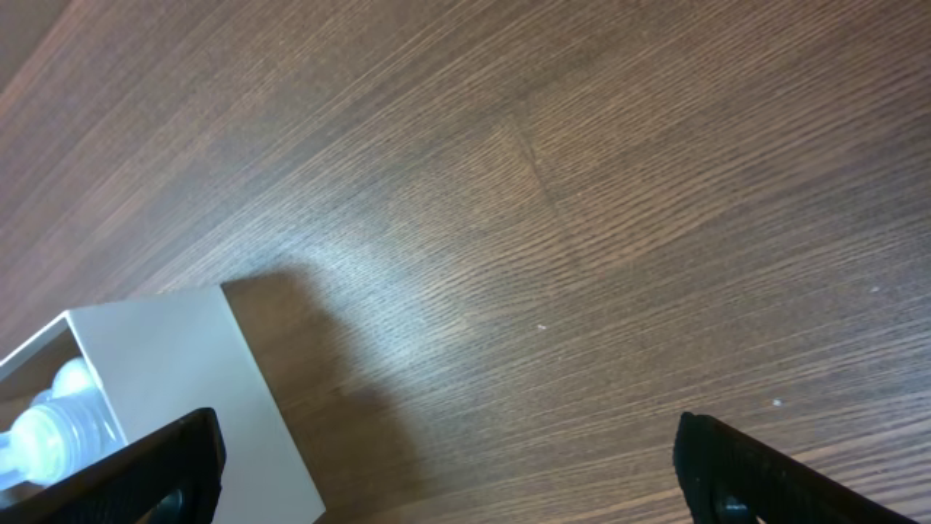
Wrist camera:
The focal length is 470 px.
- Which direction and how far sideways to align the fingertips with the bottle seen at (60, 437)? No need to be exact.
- 21 centimeters left or so.
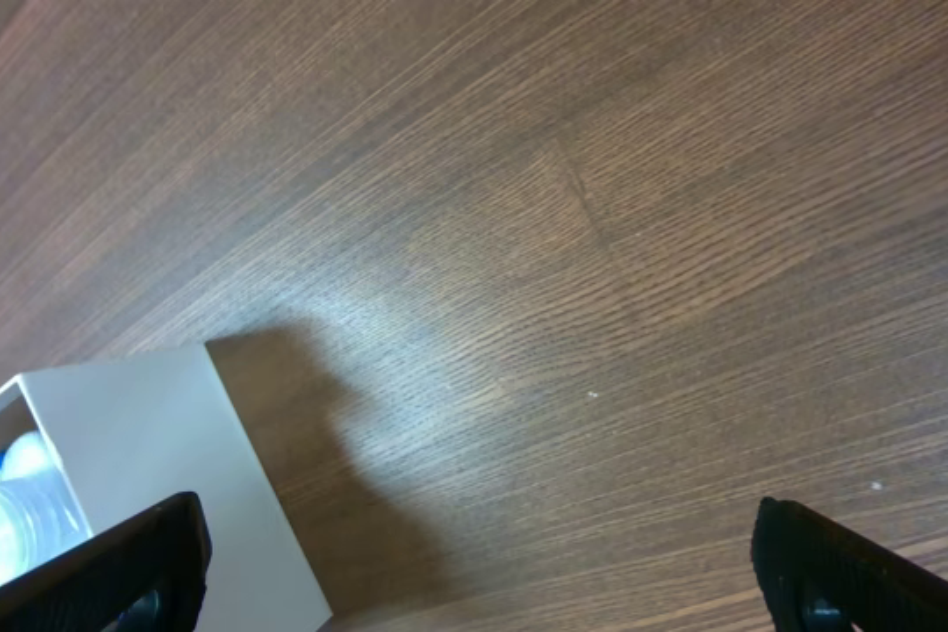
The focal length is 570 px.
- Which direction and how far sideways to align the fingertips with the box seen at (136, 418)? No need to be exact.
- 19 centimeters left or so.
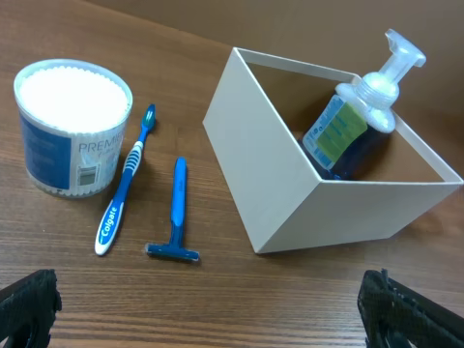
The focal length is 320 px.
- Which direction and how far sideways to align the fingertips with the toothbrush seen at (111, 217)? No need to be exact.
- 8 centimeters left or so.
